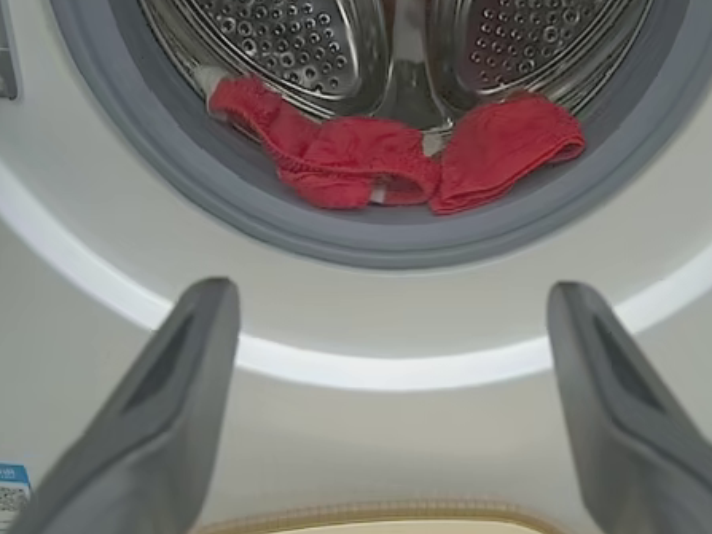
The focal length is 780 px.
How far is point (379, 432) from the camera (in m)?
0.477
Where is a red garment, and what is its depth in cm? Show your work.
Location: (515, 136)
Endpoints: (441, 177), (566, 110)
Span in pixels = √((566 − 441)² + (177 − 110)²) = 142 px
True span ≈ 7.4 cm
Depth = focal length × true span / span in pixels = 780 × 7.4 / 142 = 40.6 cm
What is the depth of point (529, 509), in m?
0.523
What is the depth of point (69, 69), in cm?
37.4
